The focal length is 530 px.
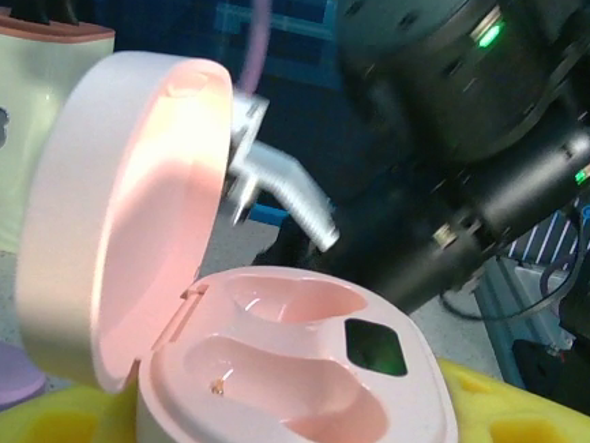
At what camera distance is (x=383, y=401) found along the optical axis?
0.214 ft

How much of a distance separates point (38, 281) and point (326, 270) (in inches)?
6.57

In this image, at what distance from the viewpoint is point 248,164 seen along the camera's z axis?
209mm

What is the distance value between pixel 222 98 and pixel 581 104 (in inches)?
6.56

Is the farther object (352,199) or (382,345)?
(352,199)

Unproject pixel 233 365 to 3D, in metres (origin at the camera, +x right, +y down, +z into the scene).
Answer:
(-0.008, 0.019, 0.072)

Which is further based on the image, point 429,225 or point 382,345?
point 429,225

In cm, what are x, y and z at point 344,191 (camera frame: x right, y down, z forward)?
(6.6, -4.1, 71.2)

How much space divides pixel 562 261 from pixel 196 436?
0.73 metres

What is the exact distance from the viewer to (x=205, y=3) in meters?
0.65

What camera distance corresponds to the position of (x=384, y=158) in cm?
68.8

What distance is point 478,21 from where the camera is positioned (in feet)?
0.49

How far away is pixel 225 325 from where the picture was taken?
7.6cm

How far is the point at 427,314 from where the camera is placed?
21.22 inches

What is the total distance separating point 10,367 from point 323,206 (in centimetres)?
23.9

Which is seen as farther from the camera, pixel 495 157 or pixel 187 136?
pixel 495 157

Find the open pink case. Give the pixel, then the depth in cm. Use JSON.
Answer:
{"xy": [289, 402], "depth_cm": 7.0}

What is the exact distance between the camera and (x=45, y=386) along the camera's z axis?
0.35 meters
